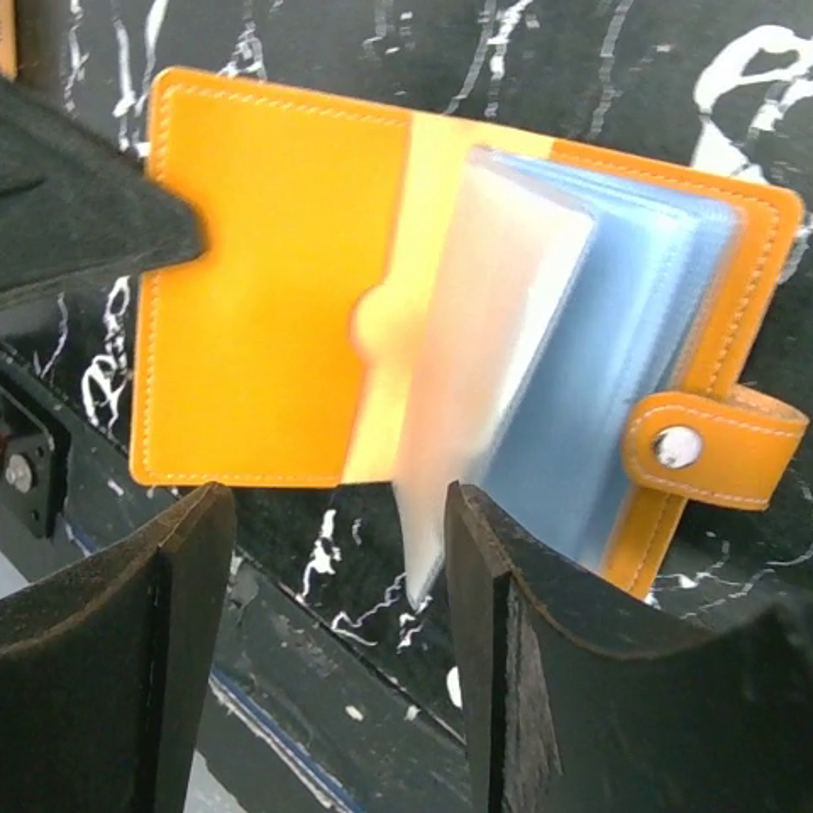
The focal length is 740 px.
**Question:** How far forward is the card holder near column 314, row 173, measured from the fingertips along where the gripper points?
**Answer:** About 6.6 cm, forward only.

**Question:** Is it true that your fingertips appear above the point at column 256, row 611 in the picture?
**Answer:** Yes.

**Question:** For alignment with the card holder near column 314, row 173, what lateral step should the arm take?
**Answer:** 0.4 cm left or so.

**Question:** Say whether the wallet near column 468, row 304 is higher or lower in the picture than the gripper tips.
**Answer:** The wallet near column 468, row 304 is higher in the picture.

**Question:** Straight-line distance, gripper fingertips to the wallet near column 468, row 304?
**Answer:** About 5.3 cm straight-line.

